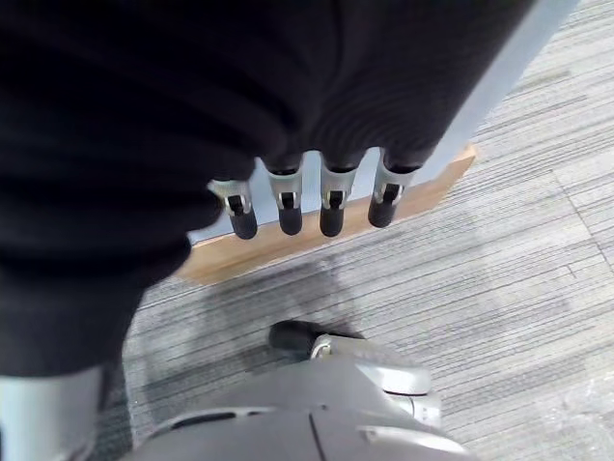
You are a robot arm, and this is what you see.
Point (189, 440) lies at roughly 11.7 centimeters from the camera.
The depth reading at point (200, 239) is 42.3 centimeters.
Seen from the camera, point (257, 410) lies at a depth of 14.5 centimeters.
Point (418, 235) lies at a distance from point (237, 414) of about 50.2 centimeters.
